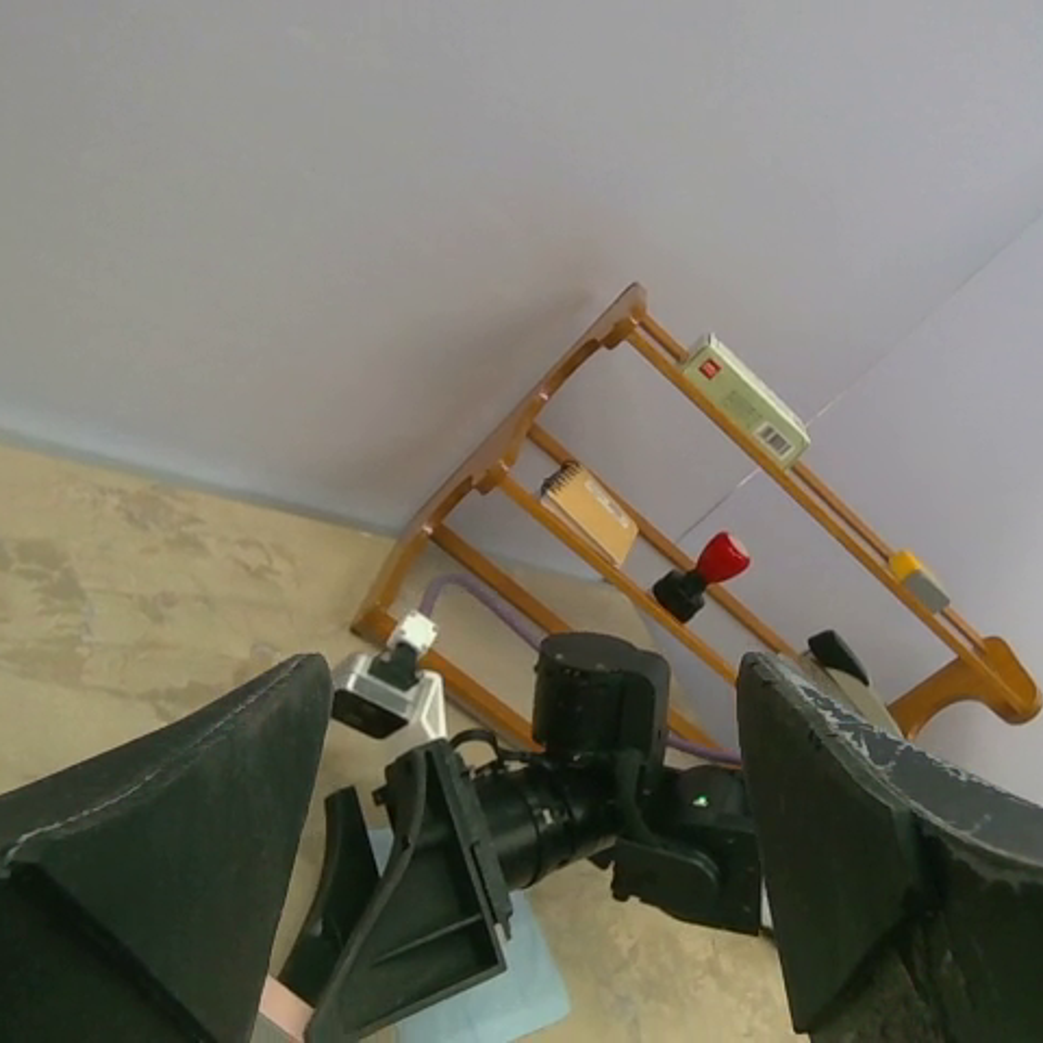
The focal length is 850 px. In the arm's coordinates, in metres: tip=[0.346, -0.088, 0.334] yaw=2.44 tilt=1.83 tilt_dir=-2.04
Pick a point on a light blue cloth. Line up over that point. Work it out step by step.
Light blue cloth: at (520, 1000)
Where the gripper would land: below the picture
Gap right in the picture: about 0.246 m
Gap up in the picture: about 0.200 m
Picture right, in the arm's axes = (cos(yaw), sin(yaw)) = (cos(2.44), sin(2.44)) = (-0.764, 0.645)
Picture up, in the arm's axes = (-sin(yaw), cos(yaw)) = (-0.645, -0.764)
Move = gap right * picture right + gap up * picture up = 0.246 * (-0.764, 0.645) + 0.200 * (-0.645, -0.764) = (-0.317, 0.006) m
Target = tip + move = (0.346, -0.088) + (-0.317, 0.006) = (0.029, -0.082) m
Distance to move = sqrt((-0.317)^2 + 0.006^2) = 0.317 m
Lined up already (within 0.02 m)? 0.317 >= 0.02, so no
